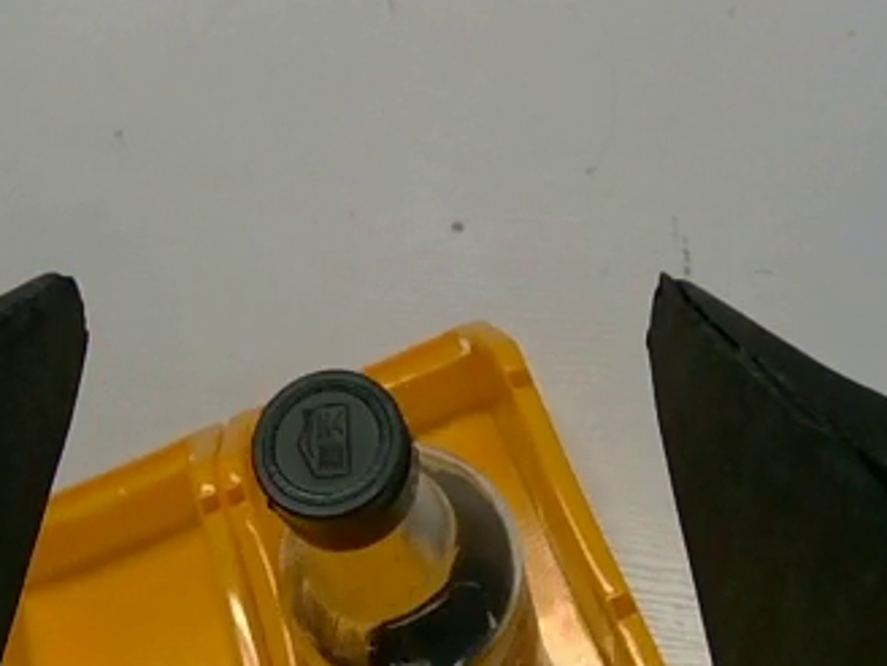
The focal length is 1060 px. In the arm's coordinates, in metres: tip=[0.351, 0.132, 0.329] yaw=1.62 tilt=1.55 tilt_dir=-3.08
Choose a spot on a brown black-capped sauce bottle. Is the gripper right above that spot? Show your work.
Brown black-capped sauce bottle: at (382, 578)
Where the gripper would land: (479, 611)
Error right in the image ≈ -0.019 m
Error up in the image ≈ -0.001 m
Image right, in the arm's axes = (cos(yaw), sin(yaw)) = (cos(1.62), sin(1.62)) = (-0.049, 0.999)
Image up, in the arm's axes = (-sin(yaw), cos(yaw)) = (-0.999, -0.049)
Move = error right × image right + error up × image up = -0.019 × (-0.049, 0.999) + (-0.001) × (-0.999, -0.049) = (0.002, -0.019) m
Goal = tip + move = (0.351, 0.132) + (0.002, -0.019) = (0.353, 0.113) m
Length of the move = √(0.002² + (-0.019)²) = 0.019 m
Lined up (within 0.02 m)? 0.019 < 0.02, so yes
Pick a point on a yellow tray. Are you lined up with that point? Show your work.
Yellow tray: at (123, 605)
Where the gripper would land: (479, 611)
Error right in the image ≈ -0.167 m
Error up in the image ≈ 0.053 m
Image right, in the arm's axes = (cos(yaw), sin(yaw)) = (cos(1.62), sin(1.62)) = (-0.049, 0.999)
Image up, in the arm's axes = (-sin(yaw), cos(yaw)) = (-0.999, -0.049)
Move = error right × image right + error up × image up = -0.167 × (-0.049, 0.999) + 0.053 × (-0.999, -0.049) = (-0.045, -0.169) m
Goal = tip + move = (0.351, 0.132) + (-0.045, -0.169) = (0.306, -0.037) m
Length of the move = √((-0.045)² + (-0.169)²) = 0.175 m
Lined up (within 0.02 m)? 0.175 ≥ 0.02, so no
